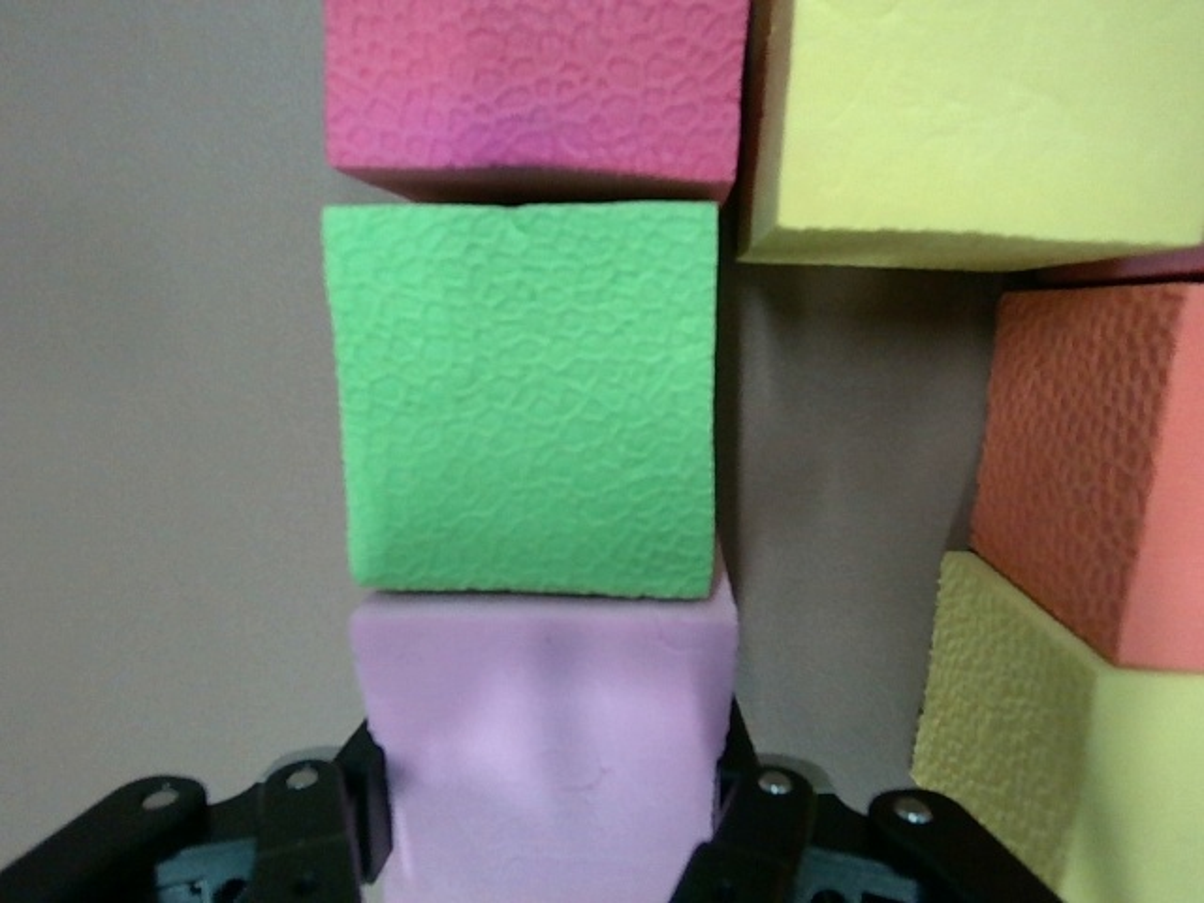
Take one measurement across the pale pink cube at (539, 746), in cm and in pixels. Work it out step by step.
True size ≈ 5.7 cm
Endpoints: (387, 761), (726, 728)
Size in pixels = √((726 - 387)² + (761 - 728)²) = 341 px
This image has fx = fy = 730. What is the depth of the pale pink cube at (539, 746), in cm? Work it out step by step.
Depth = focal length · true size / size in pixels = 730 · 5.7 / 341 = 12.2 cm
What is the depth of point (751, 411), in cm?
16.6
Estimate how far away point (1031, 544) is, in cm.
13.9
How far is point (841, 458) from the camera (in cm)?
16.7
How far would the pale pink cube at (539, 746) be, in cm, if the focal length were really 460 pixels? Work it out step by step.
Depth = focal length · true size / size in pixels = 460 · 5.7 / 341 = 7.7 cm
